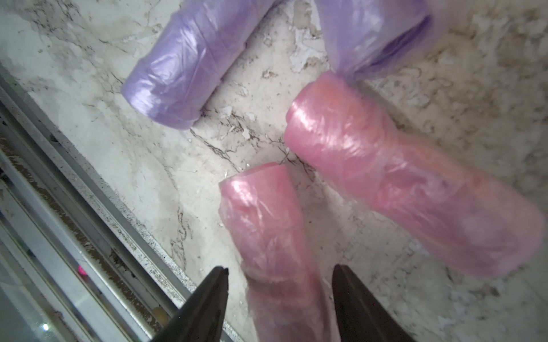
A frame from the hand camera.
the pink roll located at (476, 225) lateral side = right
